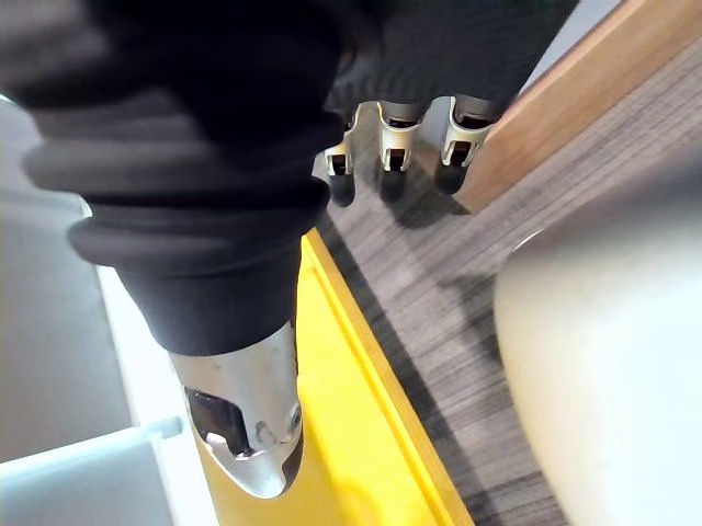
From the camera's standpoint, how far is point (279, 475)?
0.353 ft

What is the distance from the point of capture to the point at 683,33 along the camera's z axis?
1.439ft

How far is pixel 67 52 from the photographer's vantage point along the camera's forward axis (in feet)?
0.130

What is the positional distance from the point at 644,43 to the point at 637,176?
527mm

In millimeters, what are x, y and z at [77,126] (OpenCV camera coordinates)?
(-37, -21, 47)

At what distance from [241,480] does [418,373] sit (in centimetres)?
59.2

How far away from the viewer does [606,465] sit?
0.224ft

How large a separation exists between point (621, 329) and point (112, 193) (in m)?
0.097

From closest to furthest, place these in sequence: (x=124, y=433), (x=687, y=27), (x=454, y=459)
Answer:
(x=687, y=27), (x=454, y=459), (x=124, y=433)

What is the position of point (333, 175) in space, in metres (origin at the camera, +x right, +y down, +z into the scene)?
(-0.006, -0.057, 0.193)

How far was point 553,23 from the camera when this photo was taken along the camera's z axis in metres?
0.074

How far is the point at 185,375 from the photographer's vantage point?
2.99 inches

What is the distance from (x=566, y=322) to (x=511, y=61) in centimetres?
6.2

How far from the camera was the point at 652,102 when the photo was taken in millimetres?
487

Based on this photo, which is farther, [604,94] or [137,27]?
[604,94]

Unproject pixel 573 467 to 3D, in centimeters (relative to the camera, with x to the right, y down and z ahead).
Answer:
(5.0, 4.3, 7.3)

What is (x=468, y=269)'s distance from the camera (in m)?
0.617

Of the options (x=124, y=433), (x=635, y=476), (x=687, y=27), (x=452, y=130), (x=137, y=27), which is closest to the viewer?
(x=137, y=27)

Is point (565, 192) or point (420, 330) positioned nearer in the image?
point (565, 192)

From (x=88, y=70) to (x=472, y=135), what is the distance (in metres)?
0.146

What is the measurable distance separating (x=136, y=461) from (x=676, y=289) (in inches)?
44.11

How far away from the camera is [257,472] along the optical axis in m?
0.098

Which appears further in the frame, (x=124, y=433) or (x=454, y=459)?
(x=124, y=433)
